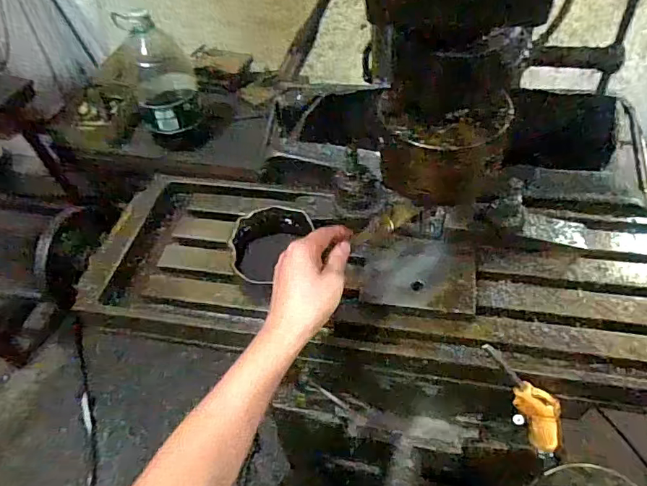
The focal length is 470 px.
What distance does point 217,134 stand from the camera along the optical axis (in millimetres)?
1636

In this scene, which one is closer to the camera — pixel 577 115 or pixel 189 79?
pixel 577 115

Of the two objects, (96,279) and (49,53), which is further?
(49,53)

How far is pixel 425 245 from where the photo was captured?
1.836ft

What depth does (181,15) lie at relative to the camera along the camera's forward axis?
1.86 metres

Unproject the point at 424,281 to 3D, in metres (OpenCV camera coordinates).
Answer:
(0.119, 0.046, 0.543)

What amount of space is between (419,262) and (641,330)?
0.25 metres

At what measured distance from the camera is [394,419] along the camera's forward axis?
0.62m

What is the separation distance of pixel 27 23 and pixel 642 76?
2188 mm

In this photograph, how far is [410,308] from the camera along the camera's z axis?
531 mm

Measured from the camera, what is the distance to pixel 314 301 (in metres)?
0.41

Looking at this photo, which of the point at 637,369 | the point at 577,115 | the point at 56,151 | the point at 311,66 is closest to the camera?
the point at 637,369

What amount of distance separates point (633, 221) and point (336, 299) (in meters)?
0.42

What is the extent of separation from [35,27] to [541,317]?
2.10 m

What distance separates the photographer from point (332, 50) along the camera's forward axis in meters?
1.77

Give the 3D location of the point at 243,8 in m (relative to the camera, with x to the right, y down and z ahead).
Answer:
(-0.283, -0.843, 1.772)

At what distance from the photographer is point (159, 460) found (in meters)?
0.34

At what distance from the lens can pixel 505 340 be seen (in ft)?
1.66

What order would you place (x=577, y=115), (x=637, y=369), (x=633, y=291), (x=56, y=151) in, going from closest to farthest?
(x=637, y=369) → (x=633, y=291) → (x=577, y=115) → (x=56, y=151)

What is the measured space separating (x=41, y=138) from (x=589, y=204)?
5.169 feet

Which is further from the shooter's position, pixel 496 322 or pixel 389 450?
pixel 389 450

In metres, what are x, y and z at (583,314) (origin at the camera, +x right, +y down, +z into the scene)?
(0.287, 0.080, 0.504)

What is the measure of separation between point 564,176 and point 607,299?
17.7cm
